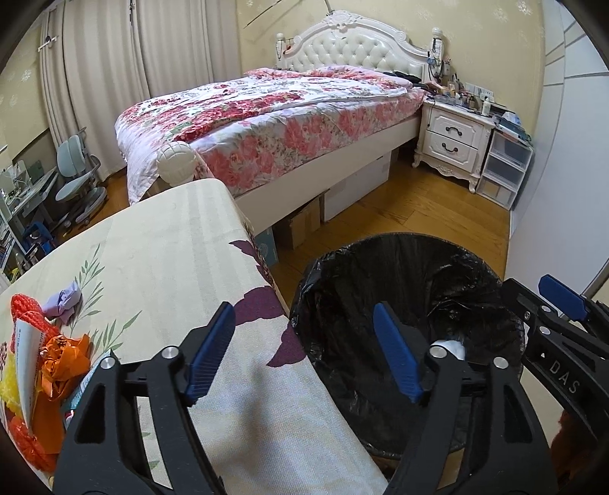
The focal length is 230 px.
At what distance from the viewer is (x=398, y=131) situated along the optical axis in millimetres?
1209

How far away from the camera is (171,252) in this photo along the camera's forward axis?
0.192m

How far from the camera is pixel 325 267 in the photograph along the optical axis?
0.250 meters

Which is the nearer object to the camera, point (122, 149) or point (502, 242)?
point (122, 149)

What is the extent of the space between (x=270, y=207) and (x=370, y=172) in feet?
2.402

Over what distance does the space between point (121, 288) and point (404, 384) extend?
0.223 metres

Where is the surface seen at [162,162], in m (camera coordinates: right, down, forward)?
(-0.301, -0.175, 0.406)

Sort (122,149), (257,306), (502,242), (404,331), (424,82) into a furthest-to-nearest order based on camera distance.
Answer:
(424,82), (502,242), (122,149), (257,306), (404,331)

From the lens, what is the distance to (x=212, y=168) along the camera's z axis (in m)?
0.526

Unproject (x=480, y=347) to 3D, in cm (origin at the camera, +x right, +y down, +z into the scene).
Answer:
(22.8, 13.2, 22.2)

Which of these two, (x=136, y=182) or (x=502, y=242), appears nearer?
(x=136, y=182)

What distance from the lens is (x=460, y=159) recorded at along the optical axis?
129.0 cm

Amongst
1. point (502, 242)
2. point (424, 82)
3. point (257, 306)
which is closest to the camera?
point (257, 306)

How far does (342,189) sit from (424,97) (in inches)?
39.09

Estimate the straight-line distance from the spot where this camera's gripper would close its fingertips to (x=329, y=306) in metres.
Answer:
0.125

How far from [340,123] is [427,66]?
1383 mm

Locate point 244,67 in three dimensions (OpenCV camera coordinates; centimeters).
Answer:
(-82.7, -241.0, 242.3)

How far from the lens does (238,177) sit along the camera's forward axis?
0.602 metres

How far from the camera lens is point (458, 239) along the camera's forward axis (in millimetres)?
1054

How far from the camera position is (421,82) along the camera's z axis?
4.447 feet

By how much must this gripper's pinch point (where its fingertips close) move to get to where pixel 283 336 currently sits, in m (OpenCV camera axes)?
(-0.014, 0.023, 0.010)

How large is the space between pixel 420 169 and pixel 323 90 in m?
1.124

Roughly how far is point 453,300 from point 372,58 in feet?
7.132

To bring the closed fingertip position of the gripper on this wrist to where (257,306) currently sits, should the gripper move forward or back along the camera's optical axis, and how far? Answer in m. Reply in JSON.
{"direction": "forward", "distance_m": 0.026}

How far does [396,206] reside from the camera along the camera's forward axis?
126.7cm

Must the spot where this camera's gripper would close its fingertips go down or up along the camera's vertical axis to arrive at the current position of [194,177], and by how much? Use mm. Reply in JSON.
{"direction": "up", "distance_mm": 194}

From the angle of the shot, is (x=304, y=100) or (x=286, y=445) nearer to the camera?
(x=286, y=445)
